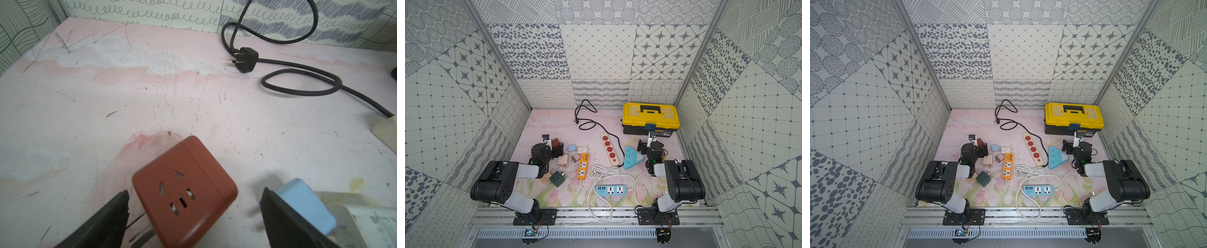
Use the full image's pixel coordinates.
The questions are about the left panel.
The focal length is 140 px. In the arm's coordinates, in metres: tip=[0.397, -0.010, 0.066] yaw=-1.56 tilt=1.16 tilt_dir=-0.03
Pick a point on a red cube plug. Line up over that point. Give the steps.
Red cube plug: at (185, 192)
Going straight down, the gripper lands at: (195, 199)
Offset right in the image ≈ -0.007 m
Offset up in the image ≈ 0.002 m
Image right, in the arm's axes = (cos(yaw), sin(yaw)) = (cos(-1.56), sin(-1.56)) = (0.011, -1.000)
Image up, in the arm's axes = (-sin(yaw), cos(yaw)) = (1.000, 0.011)
Move = offset right * image right + offset up * image up = -0.007 * (0.011, -1.000) + 0.002 * (1.000, 0.011) = (0.002, 0.007) m
Target = tip + move = (0.397, -0.010) + (0.002, 0.007) = (0.399, -0.003) m
Distance to move = sqrt(0.002^2 + 0.007^2) = 0.007 m
Lined up already (within 0.02 m)? 0.007 < 0.02, so yes
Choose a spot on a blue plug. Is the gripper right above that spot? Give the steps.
Blue plug: at (304, 206)
Going straight down, the gripper lands at: (195, 199)
Offset right in the image ≈ 0.098 m
Offset up in the image ≈ 0.001 m
Image right, in the arm's axes = (cos(yaw), sin(yaw)) = (cos(-1.56), sin(-1.56)) = (0.011, -1.000)
Image up, in the arm's axes = (-sin(yaw), cos(yaw)) = (1.000, 0.011)
Move = offset right * image right + offset up * image up = 0.098 * (0.011, -1.000) + 0.001 * (1.000, 0.011) = (0.002, -0.098) m
Target = tip + move = (0.397, -0.010) + (0.002, -0.098) = (0.399, -0.108) m
Distance to move = sqrt(0.002^2 + (-0.098)^2) = 0.098 m
Lined up (within 0.02 m)? 0.098 >= 0.02, so no
